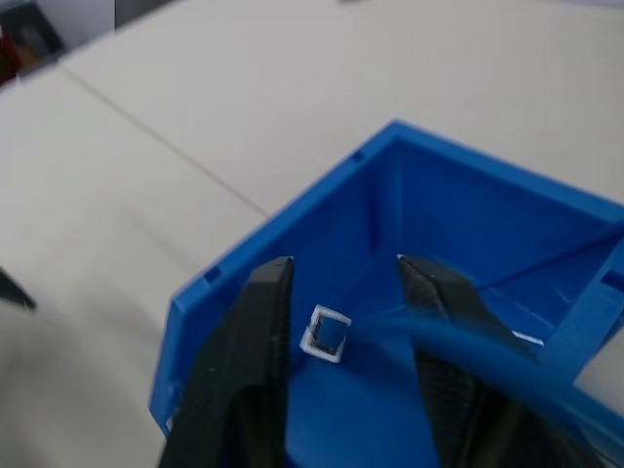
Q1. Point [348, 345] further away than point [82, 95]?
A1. nope

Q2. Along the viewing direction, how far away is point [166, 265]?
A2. 0.299 m

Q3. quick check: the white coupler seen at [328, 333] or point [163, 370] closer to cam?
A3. point [163, 370]

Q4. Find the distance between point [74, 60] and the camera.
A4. 0.612 m

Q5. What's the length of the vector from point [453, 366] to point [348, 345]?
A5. 0.154 m

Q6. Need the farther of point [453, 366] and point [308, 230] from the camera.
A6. point [308, 230]

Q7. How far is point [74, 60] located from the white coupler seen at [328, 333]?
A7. 0.654 m

